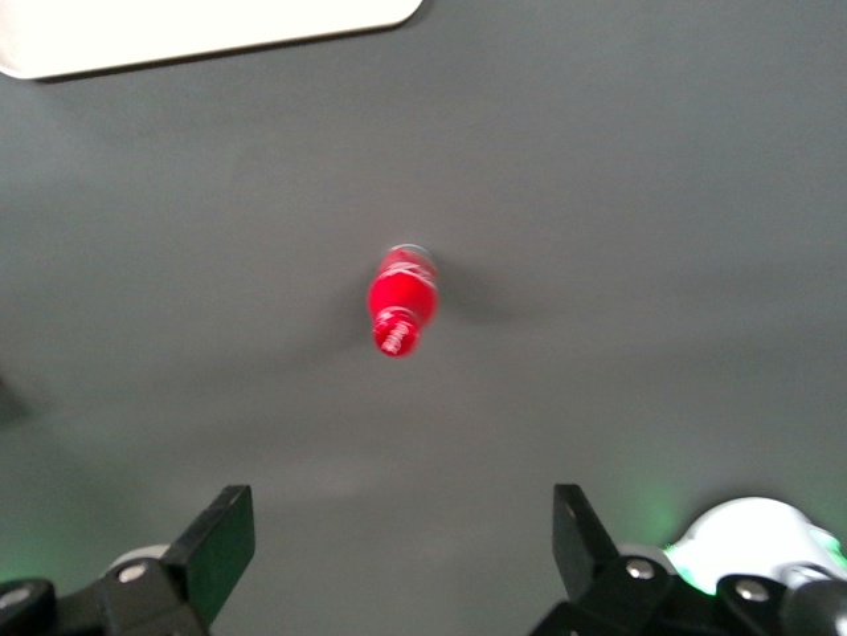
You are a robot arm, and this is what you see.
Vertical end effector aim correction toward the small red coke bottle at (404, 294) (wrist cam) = up
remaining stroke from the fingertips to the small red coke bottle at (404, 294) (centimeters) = 22.6
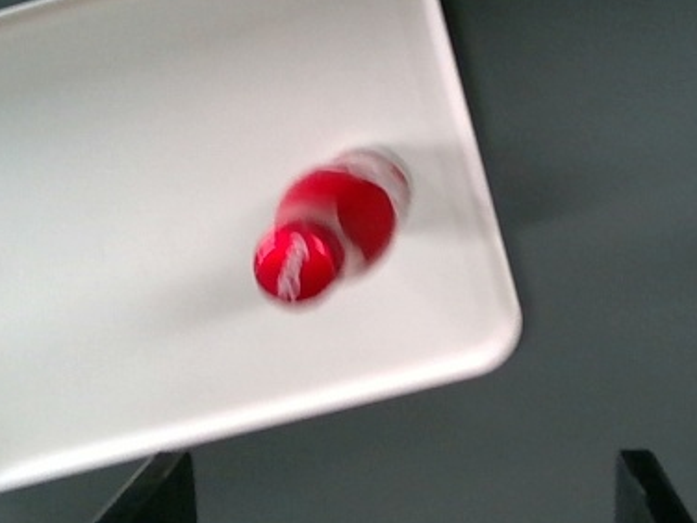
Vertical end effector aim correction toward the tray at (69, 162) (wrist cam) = up
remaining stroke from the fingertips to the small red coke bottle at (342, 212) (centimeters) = 16.3
